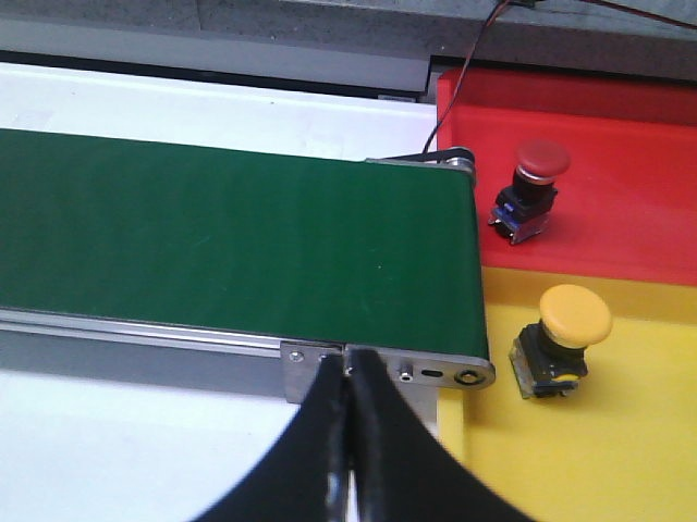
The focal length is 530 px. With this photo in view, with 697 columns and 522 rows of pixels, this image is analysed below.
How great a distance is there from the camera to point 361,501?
7.6 centimetres

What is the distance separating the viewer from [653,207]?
17.76 inches

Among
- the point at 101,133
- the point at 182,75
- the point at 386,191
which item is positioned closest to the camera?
the point at 386,191

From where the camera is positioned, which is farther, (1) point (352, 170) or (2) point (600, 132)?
(2) point (600, 132)

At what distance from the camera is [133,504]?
29.0 centimetres

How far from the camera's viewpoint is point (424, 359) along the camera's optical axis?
0.27m

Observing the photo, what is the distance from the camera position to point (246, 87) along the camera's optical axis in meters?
0.55

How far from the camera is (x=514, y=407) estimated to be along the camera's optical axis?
1.086ft

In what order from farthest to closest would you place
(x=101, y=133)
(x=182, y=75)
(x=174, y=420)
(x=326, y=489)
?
(x=182, y=75) → (x=101, y=133) → (x=174, y=420) → (x=326, y=489)

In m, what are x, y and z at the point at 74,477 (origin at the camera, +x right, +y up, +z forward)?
(-0.153, -0.126, 0.297)

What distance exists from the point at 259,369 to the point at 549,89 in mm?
380

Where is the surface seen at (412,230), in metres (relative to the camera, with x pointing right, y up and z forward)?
(0.038, 0.012, 0.334)

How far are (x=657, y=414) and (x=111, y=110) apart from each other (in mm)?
511

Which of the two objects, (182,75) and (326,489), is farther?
(182,75)

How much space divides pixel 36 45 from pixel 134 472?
0.47 meters

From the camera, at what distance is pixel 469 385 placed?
0.29 metres

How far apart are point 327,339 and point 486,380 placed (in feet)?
0.28

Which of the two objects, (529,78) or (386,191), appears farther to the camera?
(529,78)

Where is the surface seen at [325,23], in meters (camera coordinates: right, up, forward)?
(-0.024, 0.205, 0.485)

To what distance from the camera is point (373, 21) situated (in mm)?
478

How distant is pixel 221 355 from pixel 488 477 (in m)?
0.18

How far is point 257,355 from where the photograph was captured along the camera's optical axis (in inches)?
11.46

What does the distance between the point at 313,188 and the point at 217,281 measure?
0.306 feet
